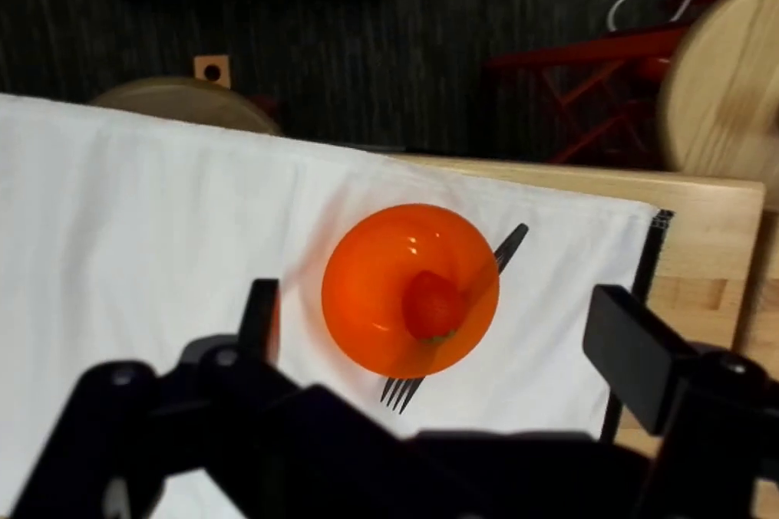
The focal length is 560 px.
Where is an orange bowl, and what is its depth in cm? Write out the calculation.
Position in the image: (379, 289)
Endpoints: (341, 350), (479, 230)
Size in the image = √((479 - 341)² + (350 - 230)²) = 183 px
Real size ≈ 12.3 cm
Distance = focal length × real size / size in the image = 560 × 12.3 / 183 = 37.6 cm
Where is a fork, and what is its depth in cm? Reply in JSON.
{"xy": [512, 246], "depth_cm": 41.7}
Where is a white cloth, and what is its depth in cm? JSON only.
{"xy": [149, 274], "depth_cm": 39.4}
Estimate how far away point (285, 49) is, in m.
1.32
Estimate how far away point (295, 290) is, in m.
0.41
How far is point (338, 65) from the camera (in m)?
1.35
